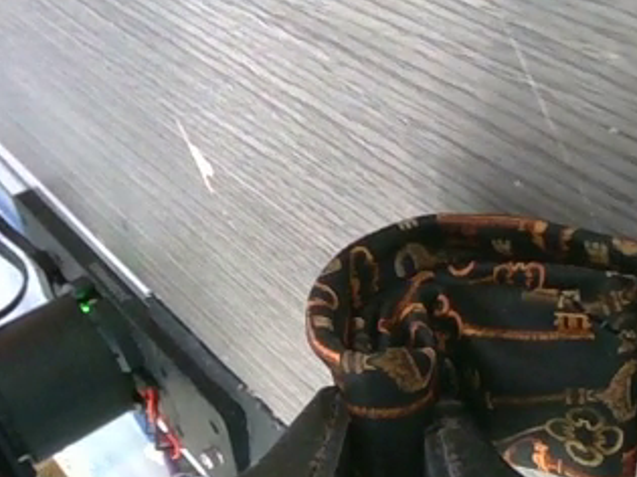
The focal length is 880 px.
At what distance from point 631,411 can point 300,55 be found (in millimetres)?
105

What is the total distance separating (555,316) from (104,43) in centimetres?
20.1

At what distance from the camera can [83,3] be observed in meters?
0.28

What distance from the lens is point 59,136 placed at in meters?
0.38

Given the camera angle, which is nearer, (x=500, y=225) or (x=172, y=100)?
(x=500, y=225)

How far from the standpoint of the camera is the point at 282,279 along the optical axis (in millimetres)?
254

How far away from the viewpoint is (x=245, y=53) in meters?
0.21

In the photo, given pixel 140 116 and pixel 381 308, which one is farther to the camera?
pixel 140 116

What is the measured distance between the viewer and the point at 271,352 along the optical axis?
28.9 cm

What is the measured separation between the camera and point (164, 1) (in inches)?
9.28

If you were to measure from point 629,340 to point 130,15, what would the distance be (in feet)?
0.60

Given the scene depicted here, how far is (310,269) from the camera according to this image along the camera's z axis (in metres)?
0.23

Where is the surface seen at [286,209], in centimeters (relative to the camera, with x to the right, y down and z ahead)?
(-0.8, -0.7, 23.0)

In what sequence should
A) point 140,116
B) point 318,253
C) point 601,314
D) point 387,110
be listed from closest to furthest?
point 601,314, point 387,110, point 318,253, point 140,116

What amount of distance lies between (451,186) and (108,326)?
0.25 metres

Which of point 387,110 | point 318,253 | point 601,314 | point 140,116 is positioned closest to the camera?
point 601,314

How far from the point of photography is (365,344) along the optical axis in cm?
13.7

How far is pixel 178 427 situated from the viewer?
401 mm

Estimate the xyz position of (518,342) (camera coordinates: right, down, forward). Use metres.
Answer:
(0.030, 0.016, 0.129)

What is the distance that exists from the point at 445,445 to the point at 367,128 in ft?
0.29

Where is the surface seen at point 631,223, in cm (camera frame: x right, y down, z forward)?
(4.9, -0.2, 13.2)

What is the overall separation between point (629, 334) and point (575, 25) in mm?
45

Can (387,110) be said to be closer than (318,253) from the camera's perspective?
Yes
